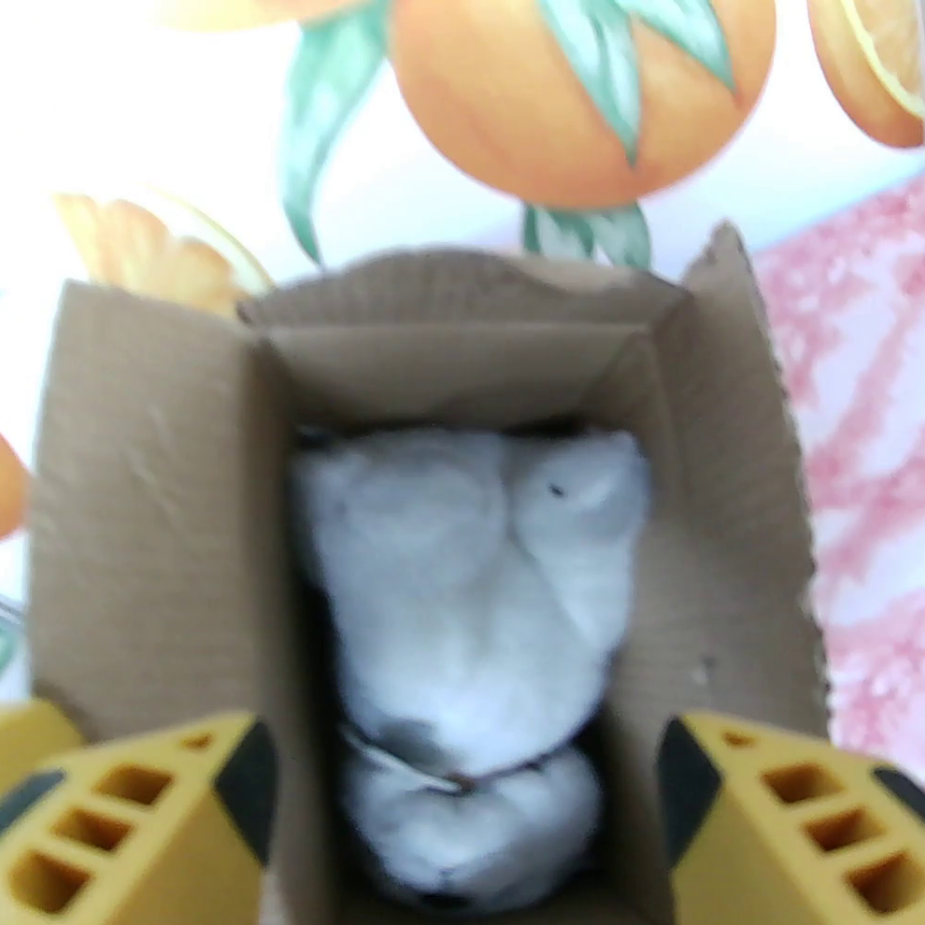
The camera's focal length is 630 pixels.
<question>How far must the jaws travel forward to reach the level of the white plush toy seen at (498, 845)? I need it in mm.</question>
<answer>Close to 37 mm.</answer>
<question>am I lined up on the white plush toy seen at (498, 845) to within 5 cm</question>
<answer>no</answer>
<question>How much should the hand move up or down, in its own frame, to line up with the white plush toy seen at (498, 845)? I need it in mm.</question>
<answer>The gripper should go 112 mm down.</answer>
